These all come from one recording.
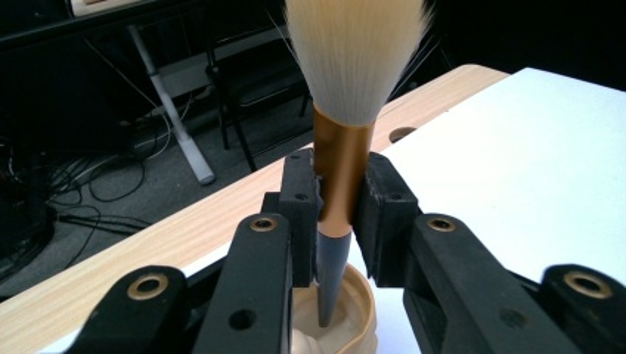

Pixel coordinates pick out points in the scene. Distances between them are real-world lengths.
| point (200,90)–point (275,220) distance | 1.87 m |
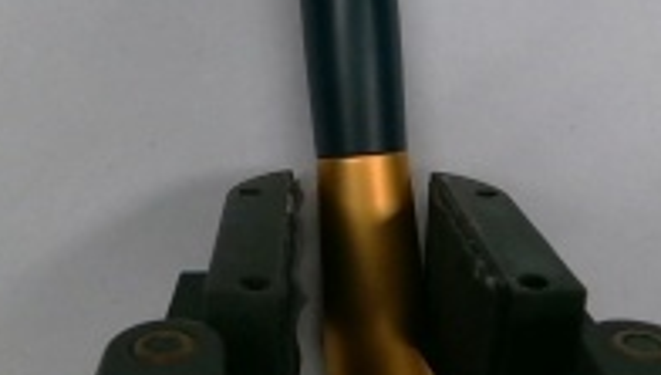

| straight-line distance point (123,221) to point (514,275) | 0.06 m |
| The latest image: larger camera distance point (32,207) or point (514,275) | point (32,207) |
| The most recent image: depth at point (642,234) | 0.11 m |
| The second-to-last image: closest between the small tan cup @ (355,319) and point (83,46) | the small tan cup @ (355,319) |
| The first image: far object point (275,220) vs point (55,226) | point (55,226) |
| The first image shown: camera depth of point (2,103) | 1.30 m |
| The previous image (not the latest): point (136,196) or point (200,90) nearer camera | point (136,196) |
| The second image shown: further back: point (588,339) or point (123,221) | point (123,221) |
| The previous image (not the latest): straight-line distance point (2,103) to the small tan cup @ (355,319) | 1.74 m |
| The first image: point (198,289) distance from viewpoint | 0.07 m |
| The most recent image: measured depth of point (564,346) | 0.07 m |
